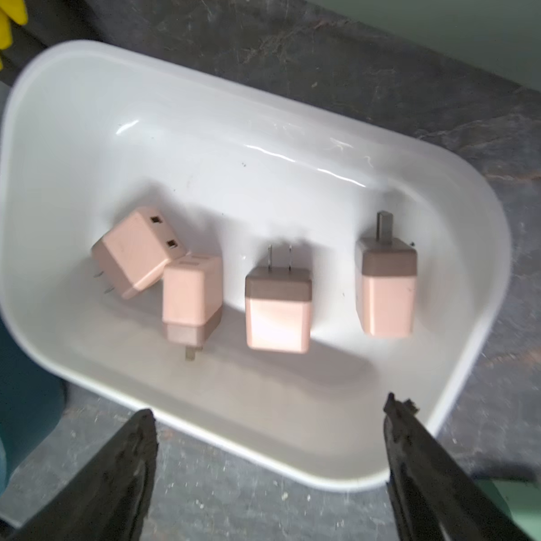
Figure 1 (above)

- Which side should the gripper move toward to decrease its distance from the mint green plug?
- right
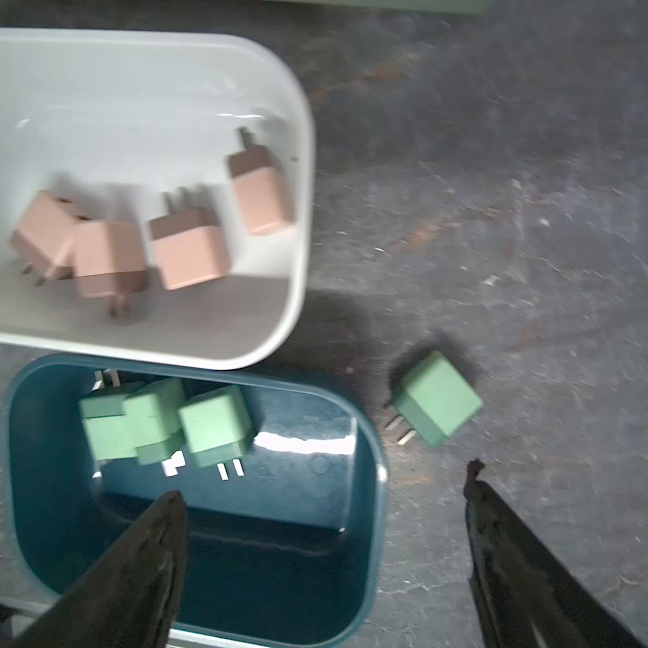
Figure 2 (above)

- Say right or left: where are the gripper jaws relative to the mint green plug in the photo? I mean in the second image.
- left
